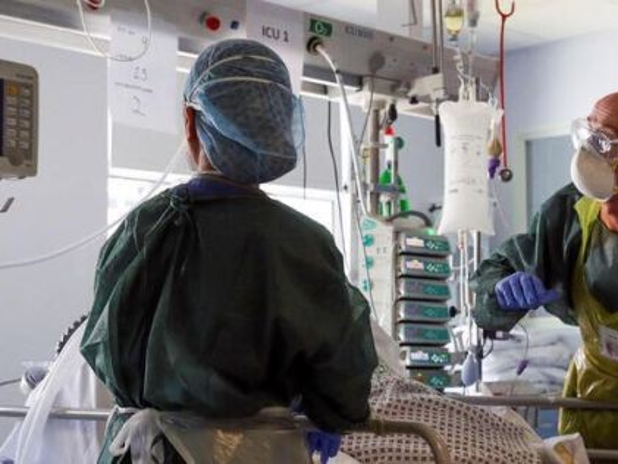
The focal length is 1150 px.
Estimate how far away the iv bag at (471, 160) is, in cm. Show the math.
Endpoints: (468, 101), (466, 231)
Physical size ~ 38.2 cm
Size in the image = sqrt((468 - 466)**2 + (231 - 101)**2) = 130 px
Depth = focal length * physical size / size in the image = 1150 * 38.2 / 130 = 337.9 cm
